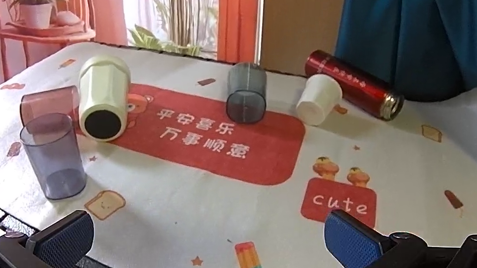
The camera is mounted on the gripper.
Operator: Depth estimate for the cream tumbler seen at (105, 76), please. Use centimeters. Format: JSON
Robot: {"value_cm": 52.8}
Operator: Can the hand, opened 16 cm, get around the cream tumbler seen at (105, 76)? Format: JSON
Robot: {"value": true}
